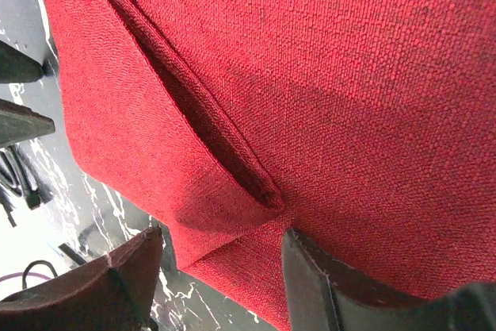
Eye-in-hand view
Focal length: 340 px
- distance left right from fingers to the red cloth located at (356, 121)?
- 4.3 centimeters right
